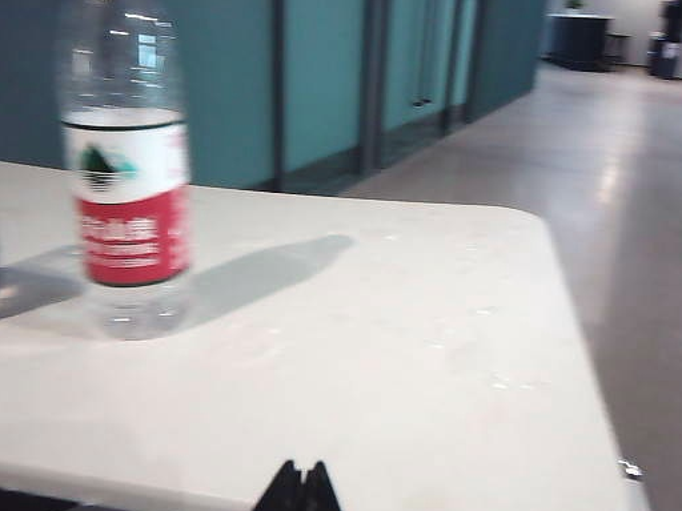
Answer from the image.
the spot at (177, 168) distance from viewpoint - 0.350 m
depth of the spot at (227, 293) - 0.432 m
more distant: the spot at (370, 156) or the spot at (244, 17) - The spot at (370, 156)
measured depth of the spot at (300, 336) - 0.378 m
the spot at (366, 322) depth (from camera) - 0.397 m
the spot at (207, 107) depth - 2.366 m
